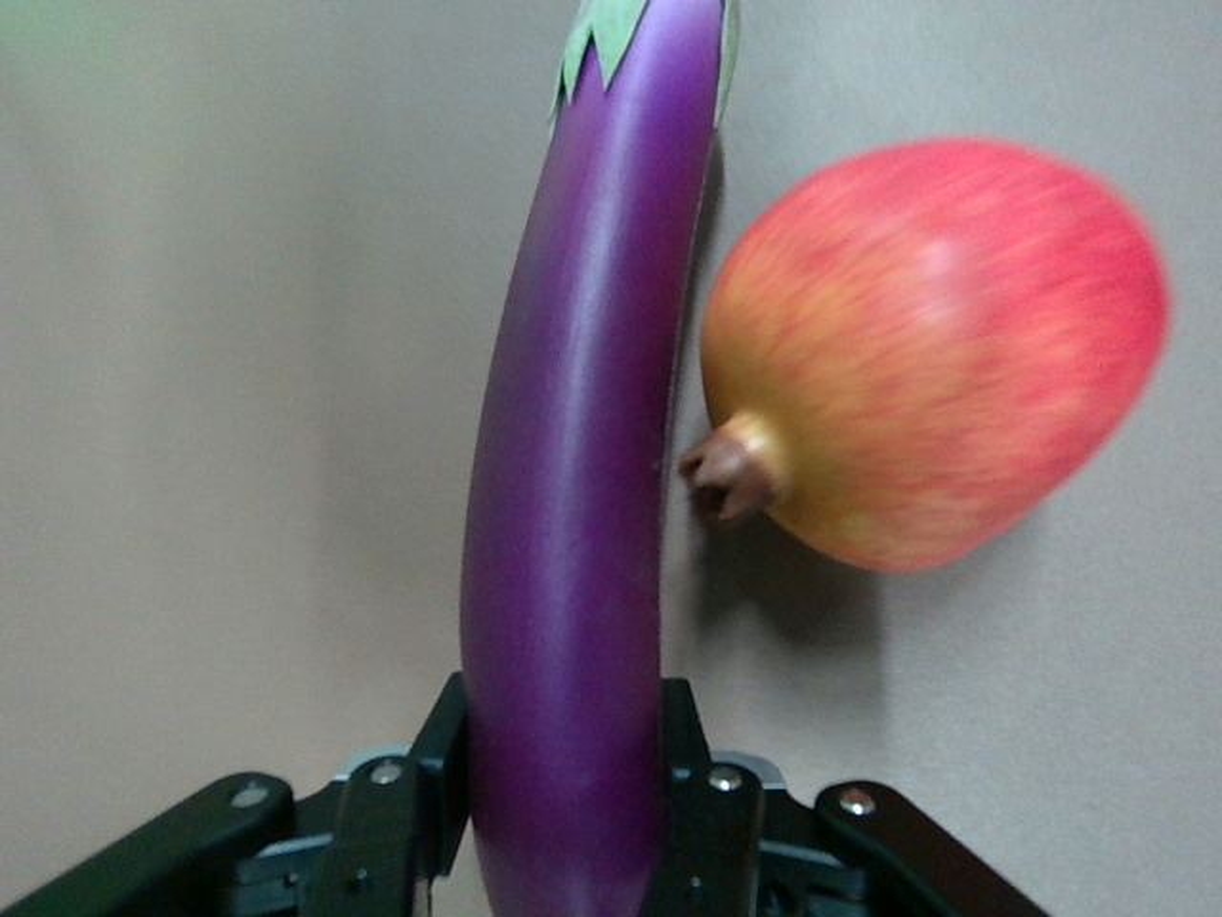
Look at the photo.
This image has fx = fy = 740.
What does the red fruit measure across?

Somewhere near 6.5 cm.

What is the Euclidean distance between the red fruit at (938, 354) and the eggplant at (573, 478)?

I get 5.6 cm.

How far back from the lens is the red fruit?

Around 10.4 cm.

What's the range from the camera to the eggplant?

That's 11.6 cm.

